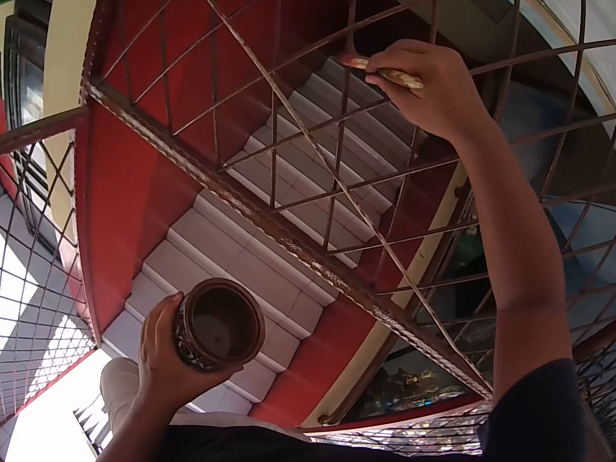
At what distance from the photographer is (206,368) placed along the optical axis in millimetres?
306

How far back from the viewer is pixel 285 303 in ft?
7.920

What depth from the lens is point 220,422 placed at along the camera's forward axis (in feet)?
1.621

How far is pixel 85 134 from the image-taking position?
1.739 feet

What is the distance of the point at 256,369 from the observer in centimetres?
218.2

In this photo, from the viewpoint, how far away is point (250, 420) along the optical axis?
51.8cm

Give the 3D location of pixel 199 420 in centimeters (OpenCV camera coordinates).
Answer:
(-20.1, 37.1, 47.6)

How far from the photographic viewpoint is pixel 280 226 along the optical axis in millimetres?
553

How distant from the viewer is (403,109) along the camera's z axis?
0.269 meters

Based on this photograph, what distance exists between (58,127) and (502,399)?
0.844m

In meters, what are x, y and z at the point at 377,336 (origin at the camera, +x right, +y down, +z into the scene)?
(0.347, 0.507, 1.381)

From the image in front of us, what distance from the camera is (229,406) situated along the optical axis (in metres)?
1.958

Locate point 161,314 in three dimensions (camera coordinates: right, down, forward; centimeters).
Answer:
(-16.1, 9.4, 29.9)
